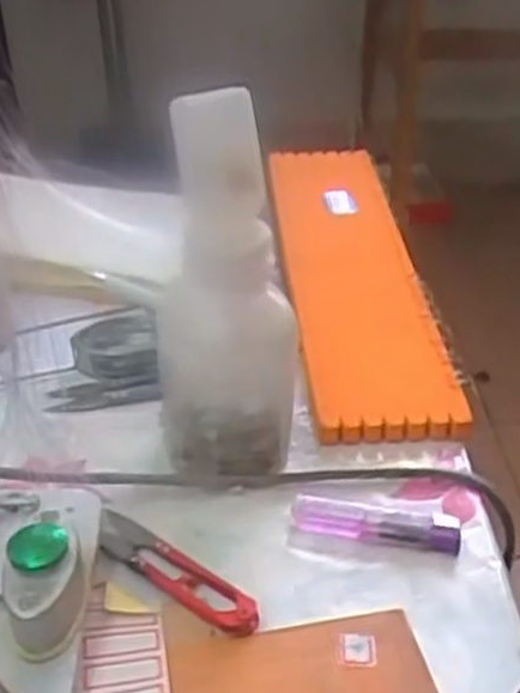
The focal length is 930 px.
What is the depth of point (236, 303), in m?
0.40
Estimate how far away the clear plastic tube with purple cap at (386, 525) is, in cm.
43.9
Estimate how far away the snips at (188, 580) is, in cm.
41.6
